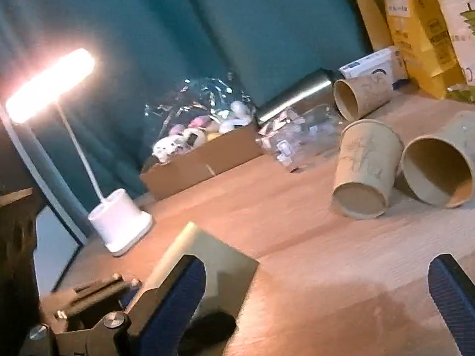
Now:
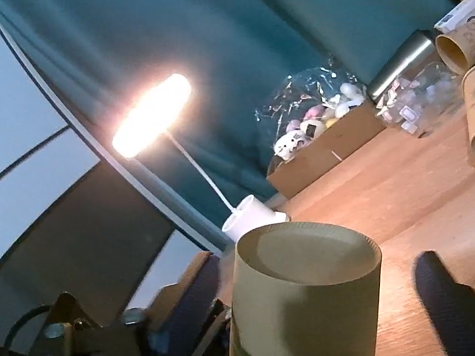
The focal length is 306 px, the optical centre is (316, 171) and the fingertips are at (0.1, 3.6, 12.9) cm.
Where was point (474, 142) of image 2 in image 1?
[337, 192]
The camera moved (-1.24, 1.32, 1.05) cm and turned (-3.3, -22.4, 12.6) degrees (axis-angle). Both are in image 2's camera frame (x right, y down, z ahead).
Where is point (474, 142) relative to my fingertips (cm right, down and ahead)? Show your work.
Same point in image 1: (337, 192)
Lens distortion: too large to triangulate
Depth by eye ≈ 24.2 cm
Right of the camera ≈ 13.8 cm
Down from the camera ≈ -2.6 cm
From the fingertips = (right, down, depth) - fingertips = (13.8, -2.6, 24.2) - (0.1, 3.6, 12.9) = (13.7, -6.2, 11.3) cm
Would closing now pinch that exact spot? no
